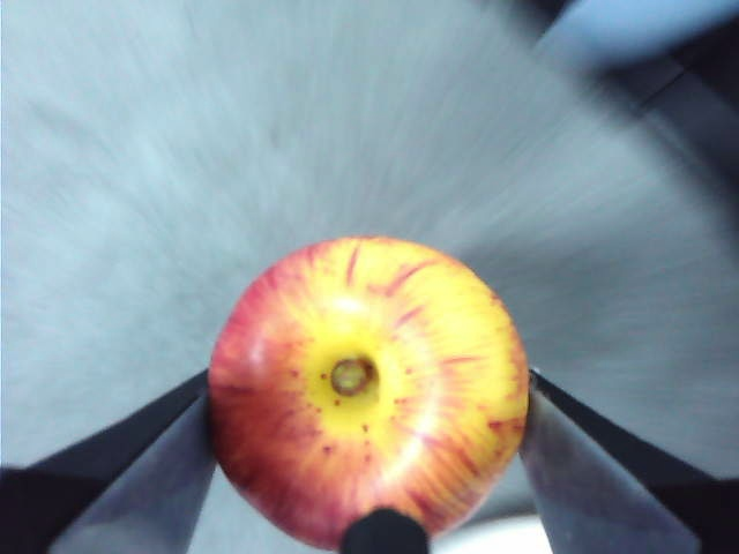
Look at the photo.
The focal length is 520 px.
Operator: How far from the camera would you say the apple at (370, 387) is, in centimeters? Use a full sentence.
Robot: The apple at (370, 387) has a depth from the camera of 10.0 centimeters.
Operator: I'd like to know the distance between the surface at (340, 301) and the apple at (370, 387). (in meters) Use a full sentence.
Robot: The actual distance between the surface at (340, 301) and the apple at (370, 387) is close to 0.017 meters.
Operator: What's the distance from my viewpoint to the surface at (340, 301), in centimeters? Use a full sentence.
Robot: The surface at (340, 301) lies at roughly 9.9 centimeters from the camera.
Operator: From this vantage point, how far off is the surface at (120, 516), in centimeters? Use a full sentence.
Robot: The surface at (120, 516) lies at roughly 7.2 centimeters from the camera.
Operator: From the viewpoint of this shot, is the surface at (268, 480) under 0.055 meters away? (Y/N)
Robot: N.
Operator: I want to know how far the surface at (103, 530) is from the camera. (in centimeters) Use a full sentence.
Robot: The z-distance from the camera to the surface at (103, 530) is 6.8 centimeters.
